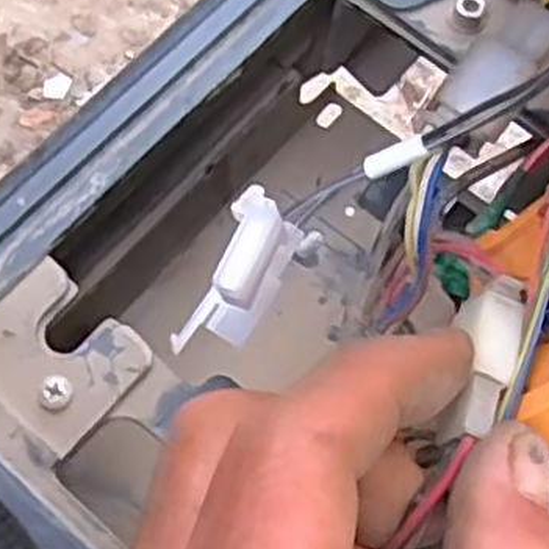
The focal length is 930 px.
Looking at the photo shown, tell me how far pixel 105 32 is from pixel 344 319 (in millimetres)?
774

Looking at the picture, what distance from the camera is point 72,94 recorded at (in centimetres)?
96.0

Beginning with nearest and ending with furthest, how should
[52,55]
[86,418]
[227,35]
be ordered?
[86,418]
[227,35]
[52,55]

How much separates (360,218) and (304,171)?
27mm

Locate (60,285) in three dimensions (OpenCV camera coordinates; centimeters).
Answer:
(-5.6, 0.3, 24.1)

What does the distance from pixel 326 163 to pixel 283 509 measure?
0.688 ft

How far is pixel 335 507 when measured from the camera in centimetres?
14.7

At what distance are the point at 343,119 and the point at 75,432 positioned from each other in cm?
17.1

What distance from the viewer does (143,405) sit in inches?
9.17

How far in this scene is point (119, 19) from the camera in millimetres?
1012

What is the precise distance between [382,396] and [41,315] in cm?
11.1

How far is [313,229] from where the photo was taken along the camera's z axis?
13.06 inches

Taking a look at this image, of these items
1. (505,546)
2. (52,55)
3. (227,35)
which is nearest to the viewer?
(505,546)

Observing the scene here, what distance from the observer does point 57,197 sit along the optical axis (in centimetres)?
24.6

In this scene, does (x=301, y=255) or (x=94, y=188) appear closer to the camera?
(x=94, y=188)

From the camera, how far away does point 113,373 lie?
0.234m

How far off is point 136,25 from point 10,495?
2.832 ft

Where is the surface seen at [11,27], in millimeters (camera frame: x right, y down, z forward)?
(-290, -273, 1005)

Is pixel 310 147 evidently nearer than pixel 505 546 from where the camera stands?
No

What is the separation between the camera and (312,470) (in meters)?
0.148

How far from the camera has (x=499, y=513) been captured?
163 millimetres

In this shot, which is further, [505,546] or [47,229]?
[47,229]

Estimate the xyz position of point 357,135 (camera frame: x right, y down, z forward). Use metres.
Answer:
(0.031, -0.052, 0.345)
